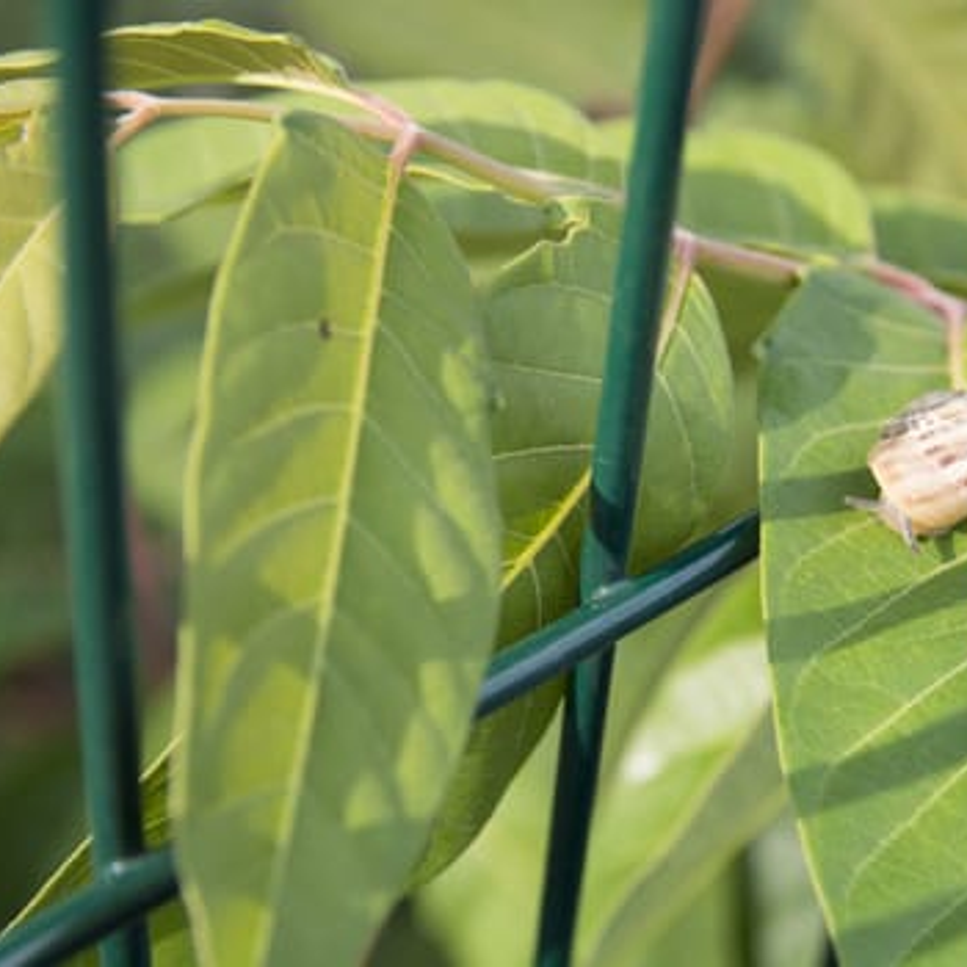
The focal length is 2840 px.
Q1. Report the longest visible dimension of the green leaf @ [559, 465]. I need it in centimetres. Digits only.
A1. 6.4

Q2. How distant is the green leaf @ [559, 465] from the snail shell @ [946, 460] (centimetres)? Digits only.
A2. 3.6

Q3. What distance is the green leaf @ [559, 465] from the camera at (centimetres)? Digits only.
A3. 26.3

